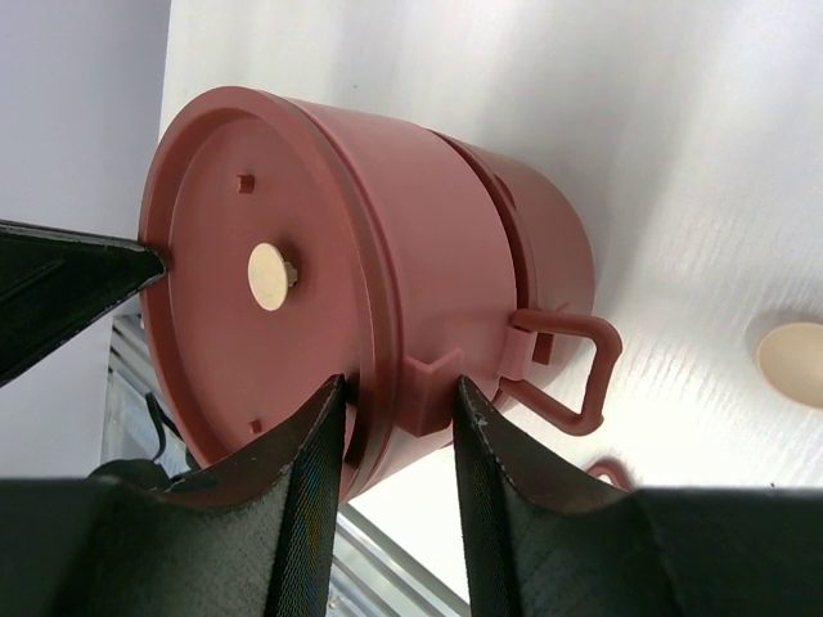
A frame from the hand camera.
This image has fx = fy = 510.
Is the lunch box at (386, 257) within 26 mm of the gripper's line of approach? no
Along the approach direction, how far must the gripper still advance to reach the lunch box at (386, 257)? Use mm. 9 mm
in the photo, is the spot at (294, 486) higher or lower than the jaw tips lower
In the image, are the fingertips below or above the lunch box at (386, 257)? below
